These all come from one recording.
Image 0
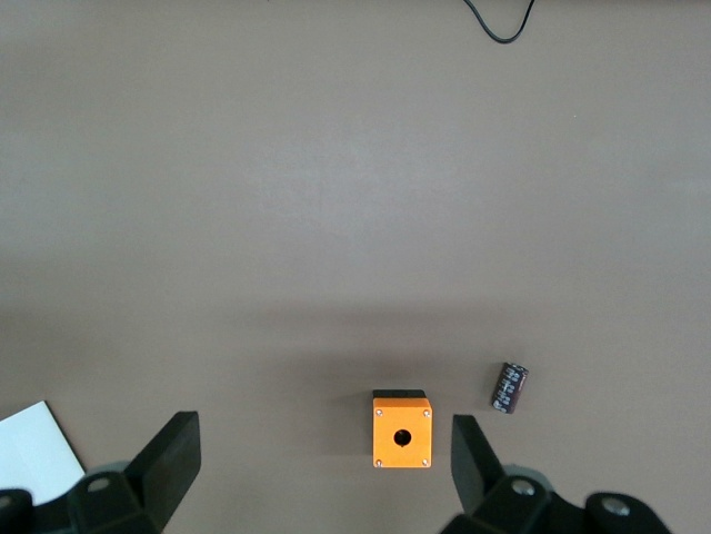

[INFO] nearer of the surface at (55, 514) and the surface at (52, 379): The surface at (55, 514)
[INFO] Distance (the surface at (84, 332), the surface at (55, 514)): 0.572 m
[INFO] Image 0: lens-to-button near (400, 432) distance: 0.548 m
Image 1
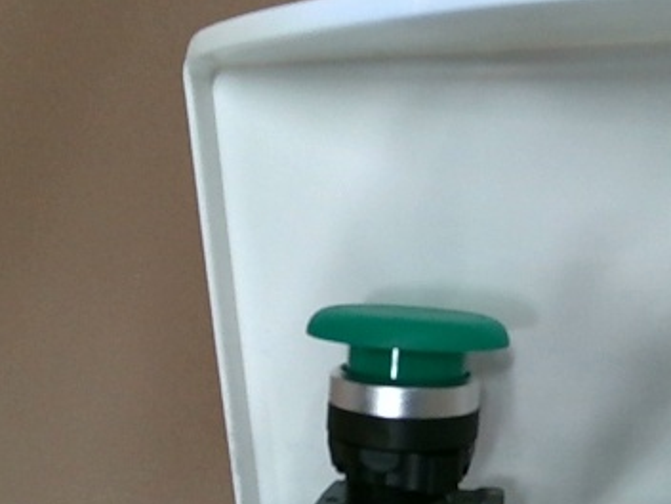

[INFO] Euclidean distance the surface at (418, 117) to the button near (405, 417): 0.074 m
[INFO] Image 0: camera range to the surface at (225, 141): 0.565 m
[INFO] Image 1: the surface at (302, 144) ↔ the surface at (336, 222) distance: 0.021 m
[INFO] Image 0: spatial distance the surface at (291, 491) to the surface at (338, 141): 0.488 m
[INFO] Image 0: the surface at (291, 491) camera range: 0.605 m
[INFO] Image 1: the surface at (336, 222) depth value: 0.189 m
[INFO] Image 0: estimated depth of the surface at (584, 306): 0.582 m
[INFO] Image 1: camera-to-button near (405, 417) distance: 0.142 m
